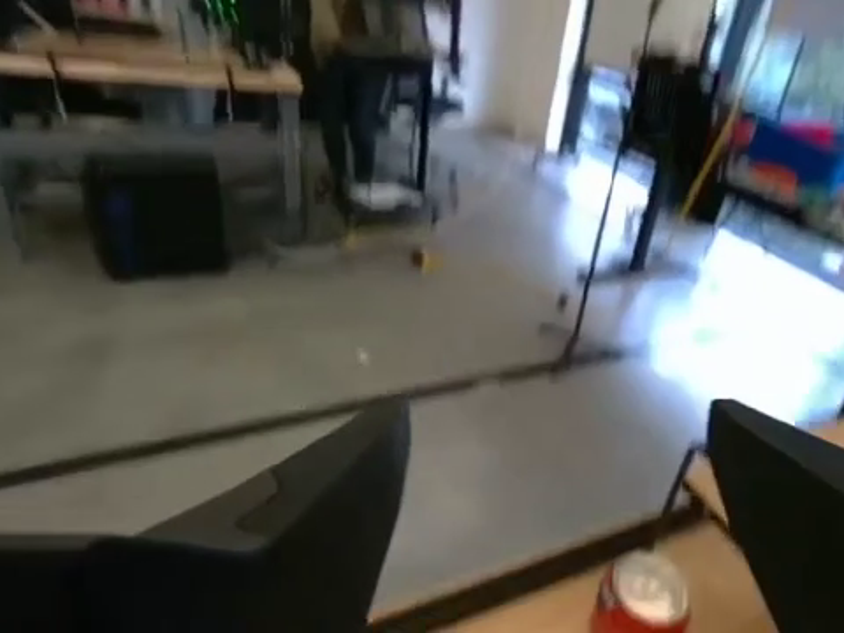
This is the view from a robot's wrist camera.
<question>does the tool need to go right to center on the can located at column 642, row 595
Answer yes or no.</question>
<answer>Yes</answer>
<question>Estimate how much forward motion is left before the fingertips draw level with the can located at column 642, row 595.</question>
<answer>About 0.209 metres along the axis.</answer>
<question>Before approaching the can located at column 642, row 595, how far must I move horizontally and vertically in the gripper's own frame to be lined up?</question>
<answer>The gripper should go 0.085 metres right and 0.257 metres down.</answer>
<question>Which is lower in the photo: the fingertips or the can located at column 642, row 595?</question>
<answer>In the photo, the can located at column 642, row 595 appears lower than the fingertips.</answer>
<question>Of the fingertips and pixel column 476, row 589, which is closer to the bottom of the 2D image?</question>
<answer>Pixel column 476, row 589 is nearer the bottom of the 2D image than the fingertips.</answer>
